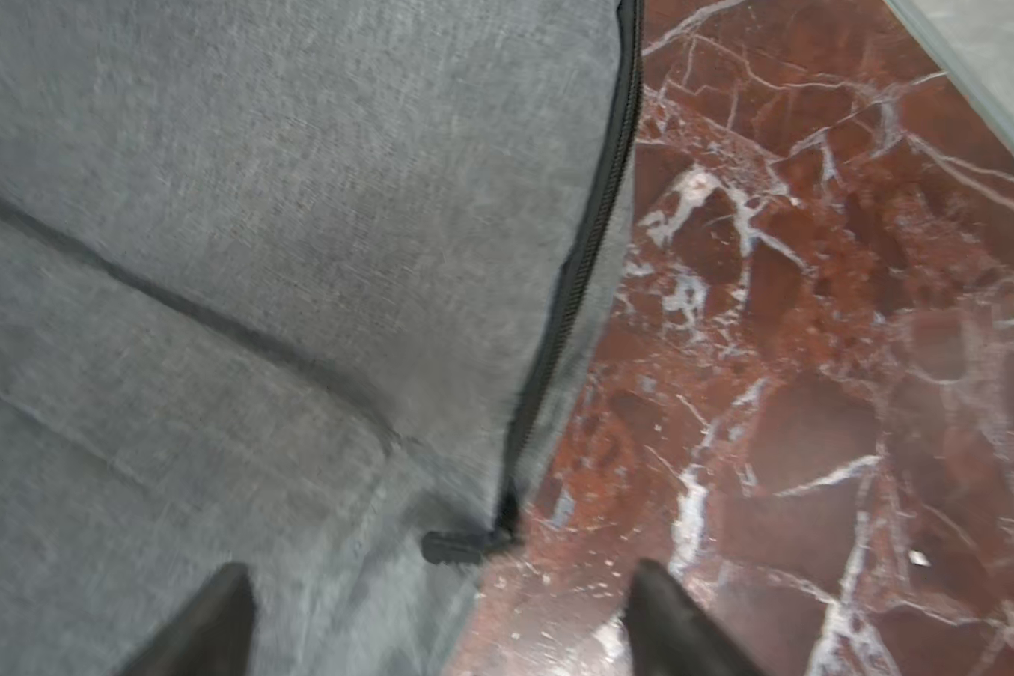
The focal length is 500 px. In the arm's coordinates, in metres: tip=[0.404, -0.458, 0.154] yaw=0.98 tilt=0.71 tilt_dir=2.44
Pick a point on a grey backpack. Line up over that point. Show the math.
Grey backpack: at (230, 90)
Spot straight below the gripper: (412, 497)
Gap right in the image ≈ -0.071 m
Gap up in the image ≈ 0.144 m
Image right, in the arm's axes = (cos(yaw), sin(yaw)) = (cos(0.98), sin(0.98)) = (0.557, 0.830)
Image up, in the arm's axes = (-sin(yaw), cos(yaw)) = (-0.830, 0.557)
Move = gap right * image right + gap up * image up = -0.071 * (0.557, 0.830) + 0.144 * (-0.830, 0.557) = (-0.159, 0.021) m
Target = tip + move = (0.404, -0.458) + (-0.159, 0.021) = (0.245, -0.437) m
Distance to move = sqrt((-0.159)^2 + 0.021^2) = 0.160 m
Already lined up (within 0.02 m)? 0.160 >= 0.02, so no
